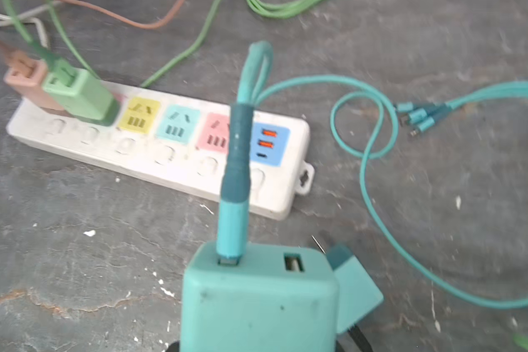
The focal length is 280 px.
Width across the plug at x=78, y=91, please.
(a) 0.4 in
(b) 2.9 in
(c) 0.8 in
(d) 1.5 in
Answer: (d)
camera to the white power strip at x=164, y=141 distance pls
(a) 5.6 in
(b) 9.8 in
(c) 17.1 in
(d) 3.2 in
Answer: (b)
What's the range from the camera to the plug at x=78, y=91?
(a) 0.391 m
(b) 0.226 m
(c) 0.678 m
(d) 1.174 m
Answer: (b)
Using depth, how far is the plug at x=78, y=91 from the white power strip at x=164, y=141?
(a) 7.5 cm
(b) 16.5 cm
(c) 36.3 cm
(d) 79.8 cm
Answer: (a)
